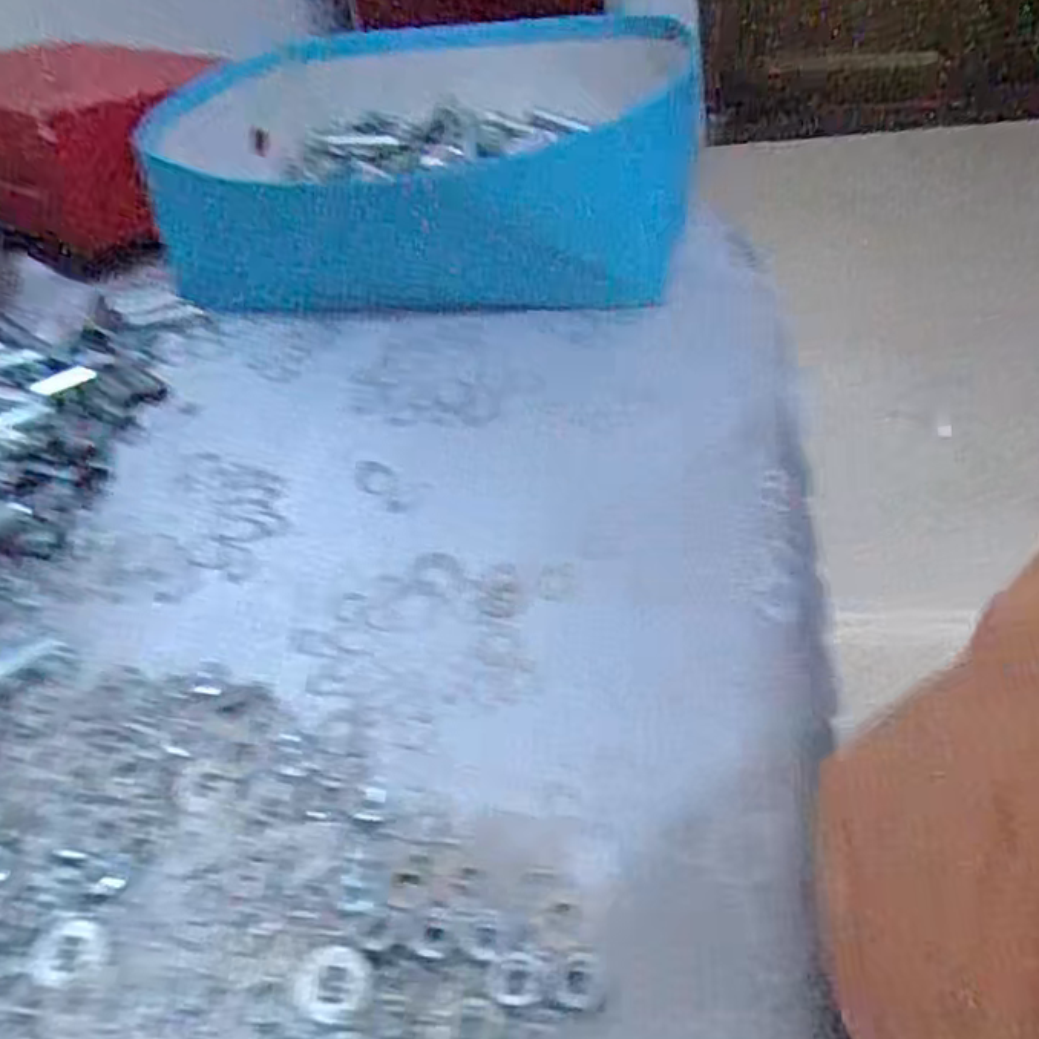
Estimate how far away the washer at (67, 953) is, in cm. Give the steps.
Opposite edges: (31, 953), (107, 953)
Actual span ~ 2.0 cm
Span in the image = 107 - 31 = 76 px
Focal length ~ 940 px
Distance from the camera = focal length * actual span / span in the image = 940 * 2.0 / 76 = 24.7 cm
